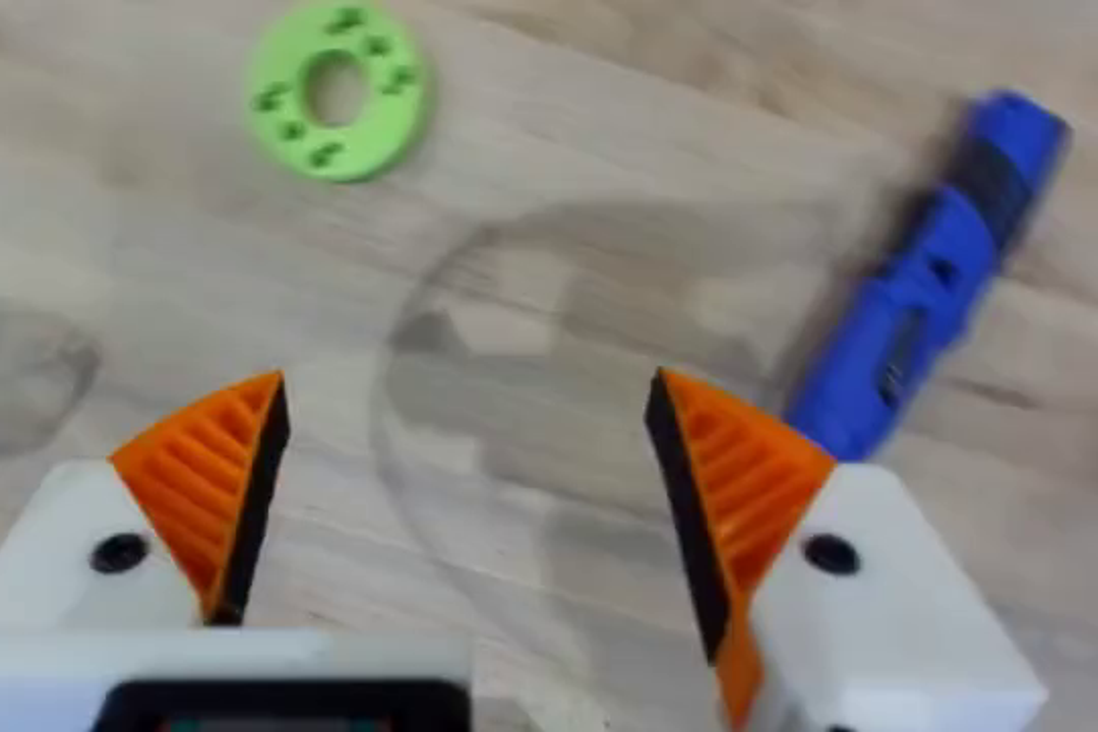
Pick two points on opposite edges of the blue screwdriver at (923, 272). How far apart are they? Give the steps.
Actual span ≈ 4.5 cm
Edges: (889, 251), (973, 304)
Span in the image = √((973 - 889)² + (304 - 251)²) = 99 px
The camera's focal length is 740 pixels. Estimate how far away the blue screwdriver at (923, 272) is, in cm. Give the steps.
Distance from the camera = focal length × actual span / span in the image = 740 × 4.5 / 99 = 33.6 cm
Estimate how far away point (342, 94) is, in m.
0.386
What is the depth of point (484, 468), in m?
0.412
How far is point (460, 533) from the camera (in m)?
0.418
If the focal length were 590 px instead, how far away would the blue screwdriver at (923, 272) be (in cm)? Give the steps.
Distance from the camera = focal length × actual span / span in the image = 590 × 4.5 / 99 = 26.8 cm
